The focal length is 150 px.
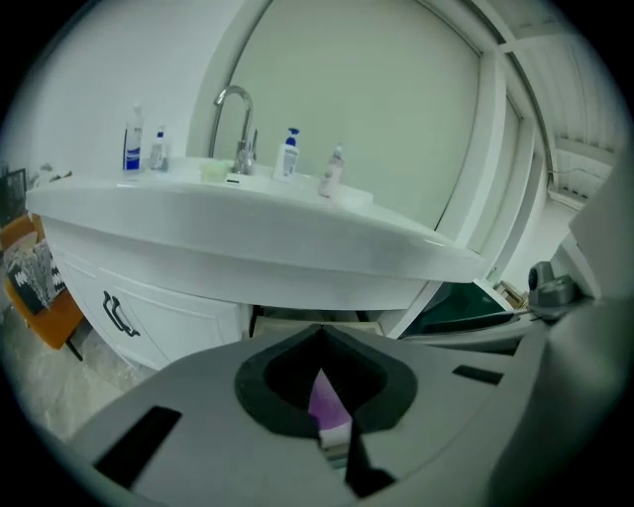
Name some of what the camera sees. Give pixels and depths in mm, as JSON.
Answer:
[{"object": "faucet", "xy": [243, 156], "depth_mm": 384}]

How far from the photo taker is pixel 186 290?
149 millimetres

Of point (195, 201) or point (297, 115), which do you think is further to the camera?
point (297, 115)

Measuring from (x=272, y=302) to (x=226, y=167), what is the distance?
429 mm

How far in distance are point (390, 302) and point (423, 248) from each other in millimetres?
128

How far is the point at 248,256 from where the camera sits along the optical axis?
0.340 ft

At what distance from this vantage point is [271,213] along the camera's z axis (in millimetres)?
92

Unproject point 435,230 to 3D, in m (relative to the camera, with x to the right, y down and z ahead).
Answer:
(0.902, -0.168, 0.975)

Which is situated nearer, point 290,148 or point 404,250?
point 404,250

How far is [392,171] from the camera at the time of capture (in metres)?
0.715

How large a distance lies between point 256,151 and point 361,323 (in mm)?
763

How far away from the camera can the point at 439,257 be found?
0.139m

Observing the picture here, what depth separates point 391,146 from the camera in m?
0.643

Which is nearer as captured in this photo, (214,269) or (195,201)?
(195,201)

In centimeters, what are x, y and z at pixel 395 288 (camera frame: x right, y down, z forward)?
(11.5, 5.5, 20.5)

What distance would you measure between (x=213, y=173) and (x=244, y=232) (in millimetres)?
417

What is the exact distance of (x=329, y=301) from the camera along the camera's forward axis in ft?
0.637

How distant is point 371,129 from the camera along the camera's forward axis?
59.1 cm
